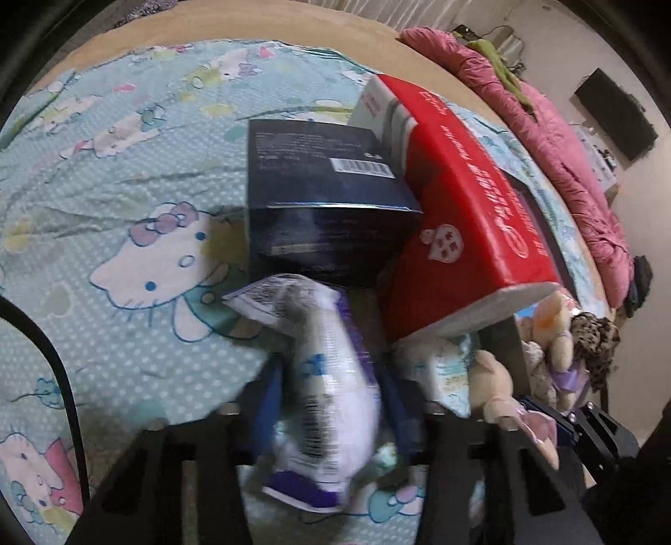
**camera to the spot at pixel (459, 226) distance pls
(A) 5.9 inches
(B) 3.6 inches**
B

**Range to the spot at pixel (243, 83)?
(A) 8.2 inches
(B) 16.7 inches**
A

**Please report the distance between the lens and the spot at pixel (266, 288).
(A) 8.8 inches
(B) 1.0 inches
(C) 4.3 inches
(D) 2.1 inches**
C

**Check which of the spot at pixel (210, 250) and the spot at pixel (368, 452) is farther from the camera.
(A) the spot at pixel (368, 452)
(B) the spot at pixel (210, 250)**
B

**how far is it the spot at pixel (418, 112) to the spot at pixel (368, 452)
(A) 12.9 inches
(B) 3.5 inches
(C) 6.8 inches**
C

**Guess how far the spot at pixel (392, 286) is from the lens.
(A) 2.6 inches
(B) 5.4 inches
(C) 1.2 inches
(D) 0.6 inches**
B

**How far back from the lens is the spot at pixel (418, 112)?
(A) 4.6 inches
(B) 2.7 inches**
A

